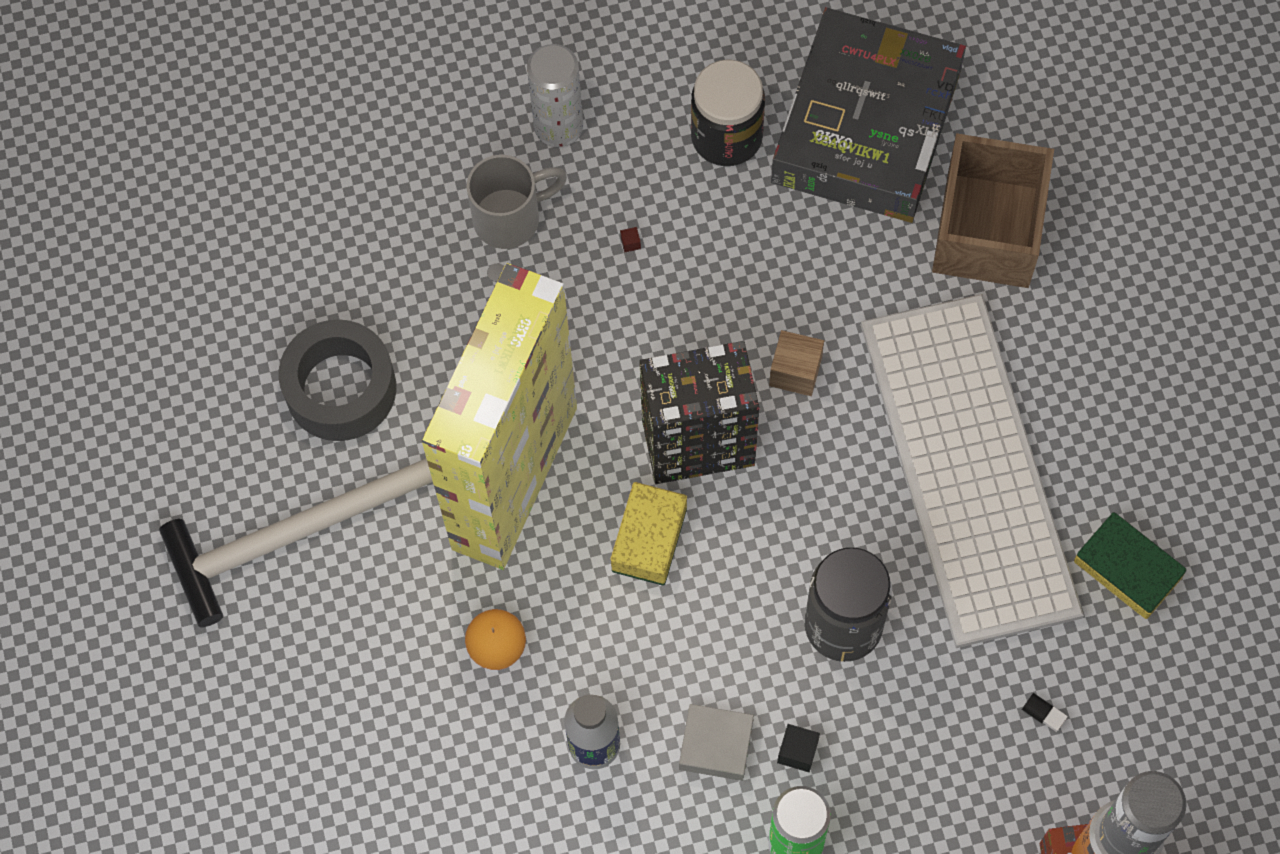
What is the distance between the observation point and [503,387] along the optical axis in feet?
7.32

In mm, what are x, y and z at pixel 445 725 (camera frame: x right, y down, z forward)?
(-191, 292, 2437)

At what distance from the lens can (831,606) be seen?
233.0 centimetres

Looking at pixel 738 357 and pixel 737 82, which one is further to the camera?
pixel 737 82

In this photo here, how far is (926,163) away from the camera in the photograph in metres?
2.59

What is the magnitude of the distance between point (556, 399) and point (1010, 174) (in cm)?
55.9

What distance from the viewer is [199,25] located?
8.948ft

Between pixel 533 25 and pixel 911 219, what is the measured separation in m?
0.47

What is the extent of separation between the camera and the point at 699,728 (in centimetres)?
240.5

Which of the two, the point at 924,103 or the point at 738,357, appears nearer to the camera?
the point at 738,357

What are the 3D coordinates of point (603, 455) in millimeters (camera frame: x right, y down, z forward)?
(-37, 29, 2537)

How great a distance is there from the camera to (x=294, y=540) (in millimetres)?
2494

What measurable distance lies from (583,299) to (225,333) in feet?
1.23

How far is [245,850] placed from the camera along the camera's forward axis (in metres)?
2.40

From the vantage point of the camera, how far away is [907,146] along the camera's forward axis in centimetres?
259.6

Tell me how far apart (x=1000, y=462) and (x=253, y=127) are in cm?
87.5
